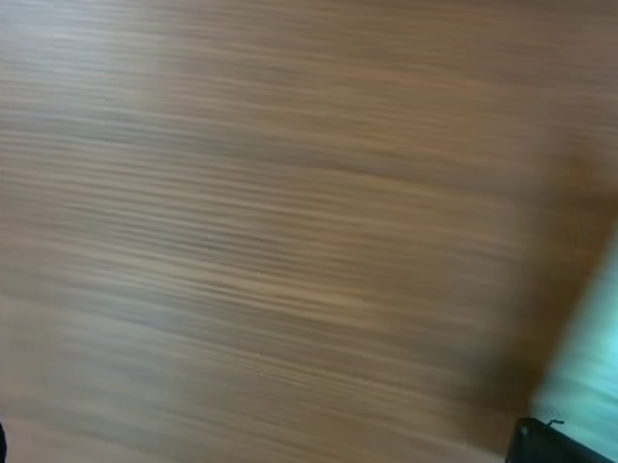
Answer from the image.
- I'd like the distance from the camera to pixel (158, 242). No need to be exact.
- Pixel (158, 242) is at a depth of 18 centimetres.
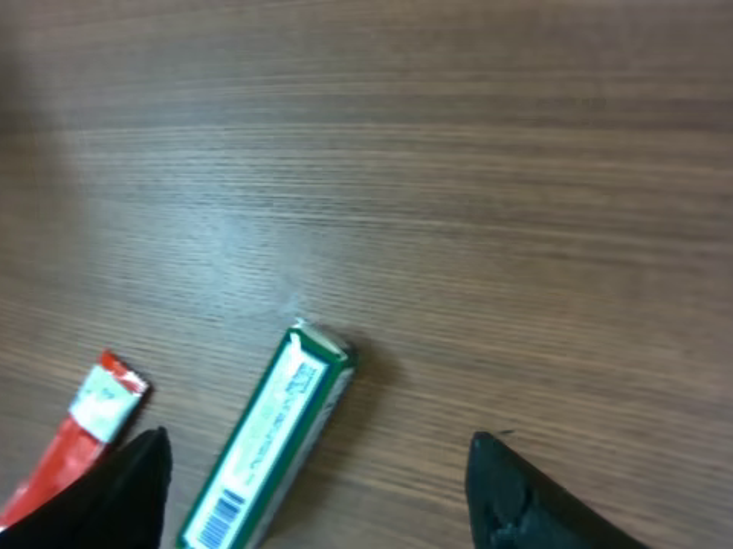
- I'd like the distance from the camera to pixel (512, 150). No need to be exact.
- Pixel (512, 150) is at a depth of 21 centimetres.
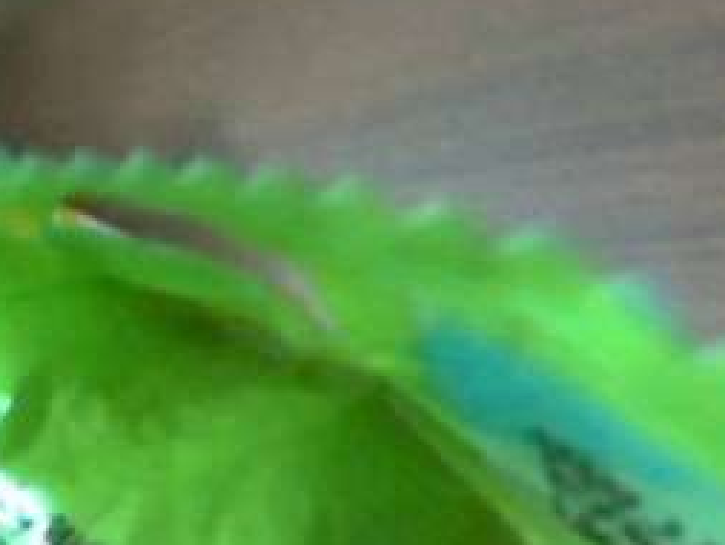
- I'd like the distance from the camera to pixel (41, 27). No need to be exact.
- Pixel (41, 27) is at a depth of 79 centimetres.
